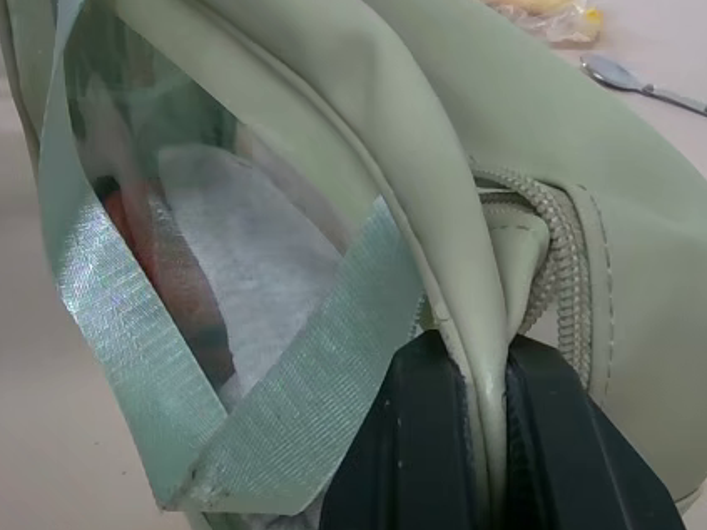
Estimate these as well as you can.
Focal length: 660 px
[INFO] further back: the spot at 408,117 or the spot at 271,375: The spot at 271,375.
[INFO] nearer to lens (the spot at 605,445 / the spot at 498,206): The spot at 605,445.
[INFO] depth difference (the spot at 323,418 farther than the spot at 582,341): 2.6cm.
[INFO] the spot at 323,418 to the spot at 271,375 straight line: 1.3cm.
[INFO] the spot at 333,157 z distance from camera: 11.1cm.
